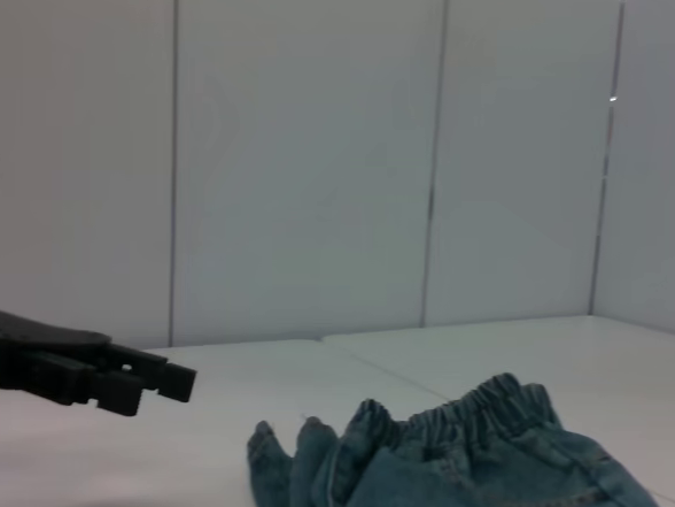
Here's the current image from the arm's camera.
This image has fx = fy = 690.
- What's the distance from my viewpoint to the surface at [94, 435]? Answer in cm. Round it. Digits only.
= 57
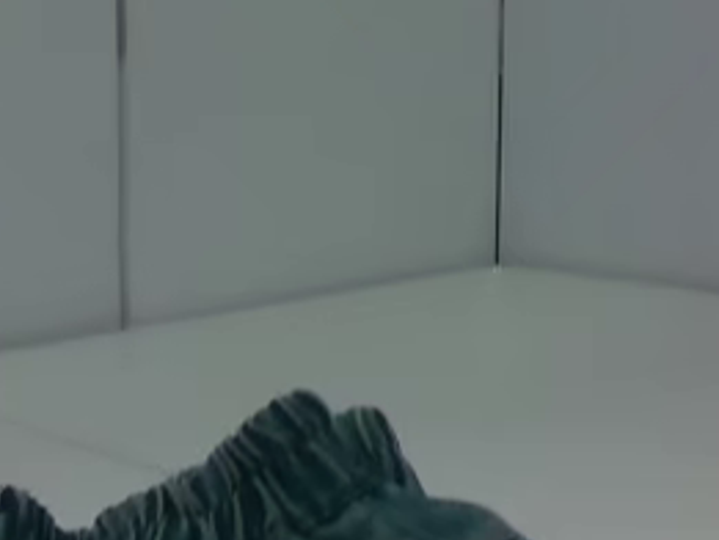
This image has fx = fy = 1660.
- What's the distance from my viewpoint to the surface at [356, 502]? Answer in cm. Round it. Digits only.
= 51
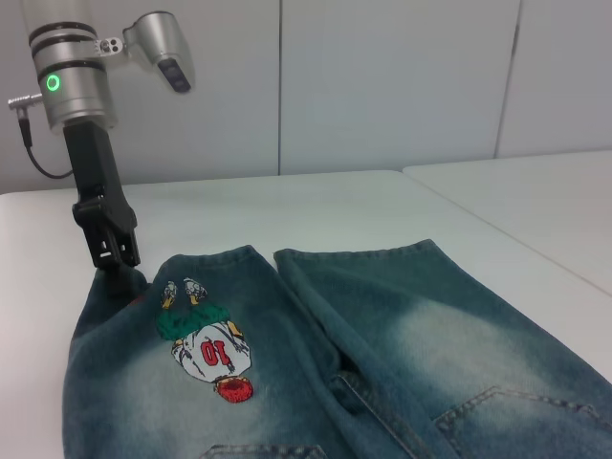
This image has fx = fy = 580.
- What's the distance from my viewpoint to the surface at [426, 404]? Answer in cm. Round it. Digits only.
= 41
